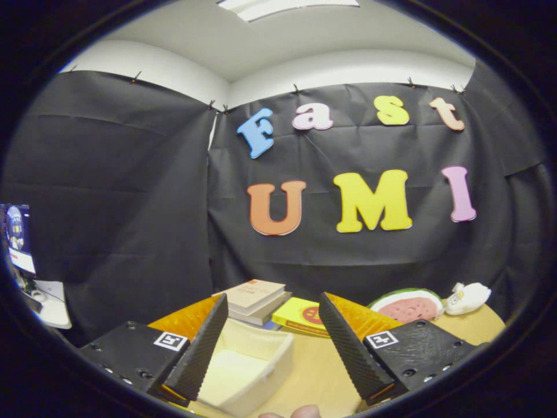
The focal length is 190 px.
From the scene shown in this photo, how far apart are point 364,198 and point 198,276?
102.7cm

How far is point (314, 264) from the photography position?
836 mm

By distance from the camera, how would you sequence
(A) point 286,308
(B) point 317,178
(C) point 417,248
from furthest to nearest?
(B) point 317,178 → (C) point 417,248 → (A) point 286,308

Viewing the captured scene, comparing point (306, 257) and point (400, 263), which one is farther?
point (306, 257)

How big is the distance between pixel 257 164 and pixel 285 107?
0.479 metres

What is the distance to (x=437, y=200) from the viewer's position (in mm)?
627

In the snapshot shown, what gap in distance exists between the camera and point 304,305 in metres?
0.574

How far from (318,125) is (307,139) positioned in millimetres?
114

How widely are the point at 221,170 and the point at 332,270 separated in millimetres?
891

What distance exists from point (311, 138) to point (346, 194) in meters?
0.395

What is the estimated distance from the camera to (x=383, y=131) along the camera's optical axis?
761 millimetres

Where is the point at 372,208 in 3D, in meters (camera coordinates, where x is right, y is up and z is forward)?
(0.422, 0.003, 0.769)

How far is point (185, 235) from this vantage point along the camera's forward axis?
3.150 ft

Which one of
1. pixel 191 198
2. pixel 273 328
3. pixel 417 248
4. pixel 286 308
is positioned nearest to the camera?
pixel 273 328

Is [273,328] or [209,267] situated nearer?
[273,328]

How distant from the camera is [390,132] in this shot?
2.436 feet

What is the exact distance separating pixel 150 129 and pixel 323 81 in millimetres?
1136

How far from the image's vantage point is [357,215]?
796 millimetres

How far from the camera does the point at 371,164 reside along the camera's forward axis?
783 millimetres

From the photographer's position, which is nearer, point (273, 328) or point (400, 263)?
point (273, 328)

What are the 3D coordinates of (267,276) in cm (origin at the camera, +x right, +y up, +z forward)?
(-5.7, -40.4, 92.6)

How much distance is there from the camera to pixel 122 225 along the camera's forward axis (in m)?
0.677

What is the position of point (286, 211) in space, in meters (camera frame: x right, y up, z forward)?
(0.042, -0.012, 0.940)
